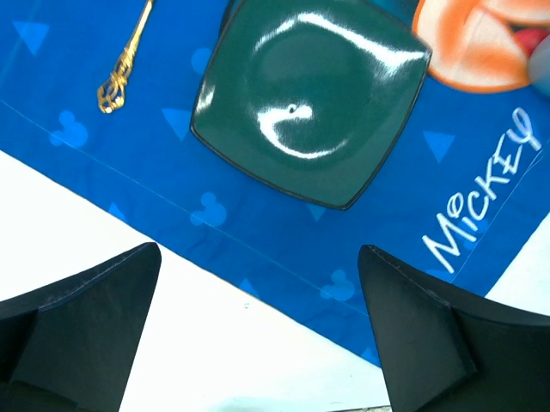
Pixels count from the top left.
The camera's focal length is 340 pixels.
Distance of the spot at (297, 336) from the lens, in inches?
14.2

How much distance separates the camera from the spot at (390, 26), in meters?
0.297

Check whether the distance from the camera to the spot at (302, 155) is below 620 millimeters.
Yes.

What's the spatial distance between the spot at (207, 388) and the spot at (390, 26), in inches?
16.1

